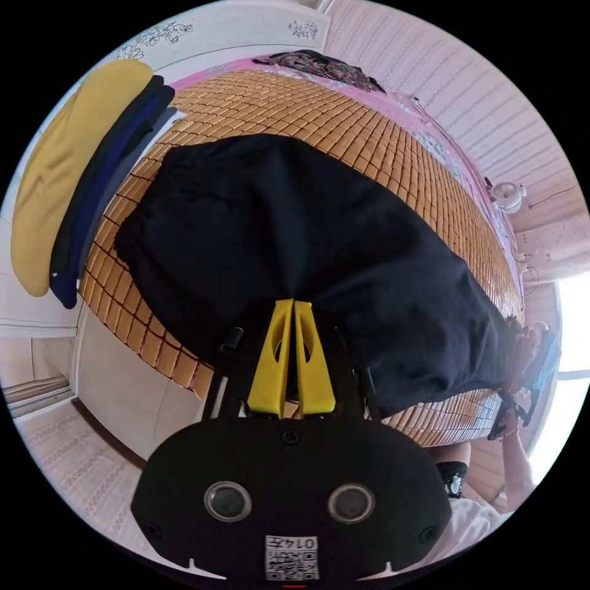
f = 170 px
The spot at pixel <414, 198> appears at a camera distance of 0.277m.
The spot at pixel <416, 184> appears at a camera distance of 0.290m.
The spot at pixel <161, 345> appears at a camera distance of 0.158m.
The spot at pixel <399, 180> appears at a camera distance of 0.272m.
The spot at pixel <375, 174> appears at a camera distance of 0.258m.
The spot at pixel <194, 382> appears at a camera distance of 0.163m.
